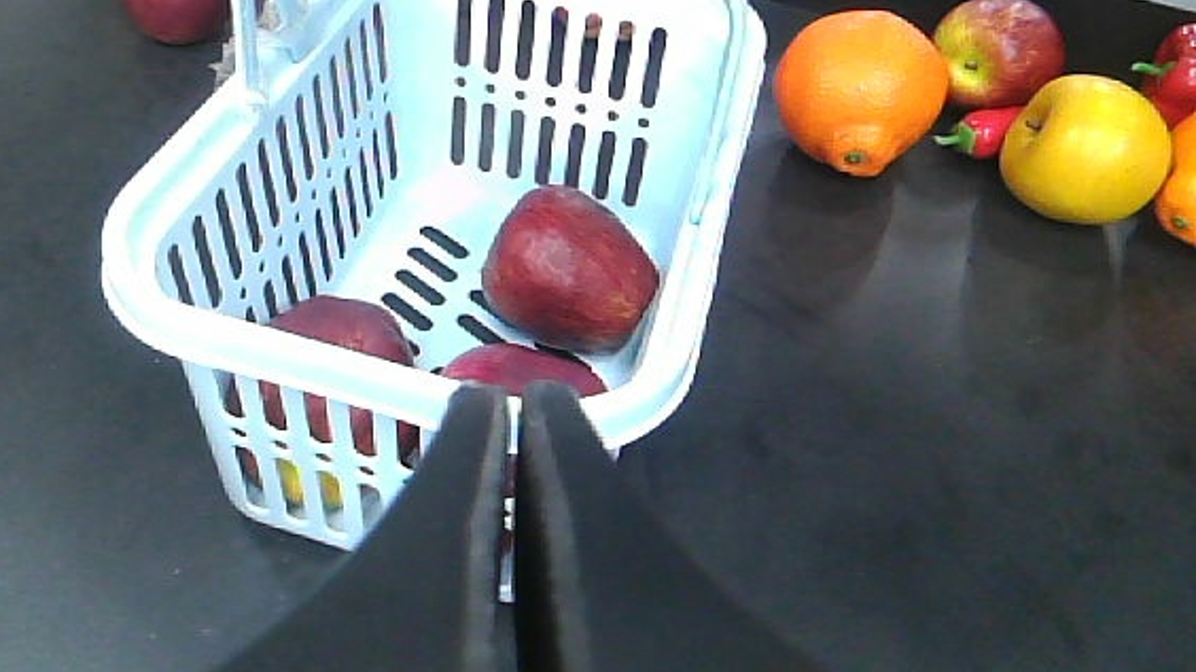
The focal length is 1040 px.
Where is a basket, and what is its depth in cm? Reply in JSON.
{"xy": [435, 83], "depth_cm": 55.0}
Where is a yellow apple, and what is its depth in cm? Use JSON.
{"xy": [1084, 157], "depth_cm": 56.1}
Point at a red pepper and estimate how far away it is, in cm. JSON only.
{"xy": [980, 132], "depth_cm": 63.5}
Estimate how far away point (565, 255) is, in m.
0.471
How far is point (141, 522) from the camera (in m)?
0.432
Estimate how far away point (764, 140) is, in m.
0.651
